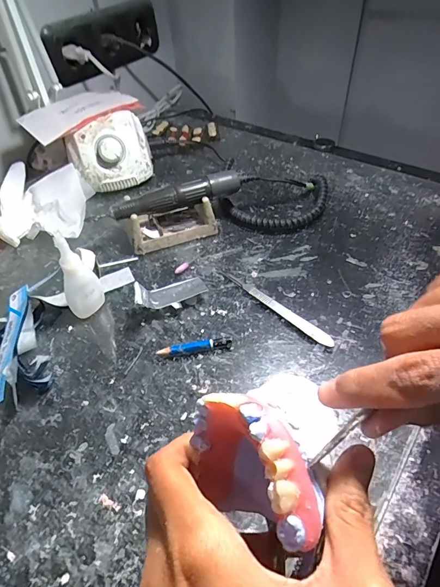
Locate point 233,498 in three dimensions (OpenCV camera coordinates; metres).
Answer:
(0.006, 0.094, 0.168)

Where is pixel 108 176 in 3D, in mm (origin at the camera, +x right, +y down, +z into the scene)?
(-145, -153, 480)

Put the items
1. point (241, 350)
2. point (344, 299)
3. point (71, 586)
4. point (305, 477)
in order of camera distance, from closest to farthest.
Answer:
point (305, 477)
point (71, 586)
point (241, 350)
point (344, 299)

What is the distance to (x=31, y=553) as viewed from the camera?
22.1 centimetres

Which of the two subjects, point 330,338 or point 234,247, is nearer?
point 330,338

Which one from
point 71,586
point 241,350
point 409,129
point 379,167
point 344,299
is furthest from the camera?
point 409,129

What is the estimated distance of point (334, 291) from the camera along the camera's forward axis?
1.169 feet

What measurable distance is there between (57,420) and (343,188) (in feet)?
1.385

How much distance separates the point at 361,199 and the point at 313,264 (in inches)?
5.64

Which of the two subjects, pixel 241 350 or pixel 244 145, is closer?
pixel 241 350

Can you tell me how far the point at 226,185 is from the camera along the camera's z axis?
41.5 cm

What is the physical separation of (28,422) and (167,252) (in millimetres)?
214

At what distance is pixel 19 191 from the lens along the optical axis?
1.472 ft

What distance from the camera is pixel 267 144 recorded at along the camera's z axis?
1.926 feet

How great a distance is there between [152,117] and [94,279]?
1.445ft

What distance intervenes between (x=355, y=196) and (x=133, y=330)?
32.4 cm

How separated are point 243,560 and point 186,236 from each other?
0.339m

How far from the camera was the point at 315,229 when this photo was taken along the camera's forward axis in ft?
1.401

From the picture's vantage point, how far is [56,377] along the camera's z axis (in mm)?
305

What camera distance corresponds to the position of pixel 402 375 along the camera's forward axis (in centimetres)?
13.4

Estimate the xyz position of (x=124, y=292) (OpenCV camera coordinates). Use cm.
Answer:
(-9.6, -0.1, 37.0)

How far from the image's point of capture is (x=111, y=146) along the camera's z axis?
0.461 metres

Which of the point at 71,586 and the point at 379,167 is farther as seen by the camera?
the point at 379,167
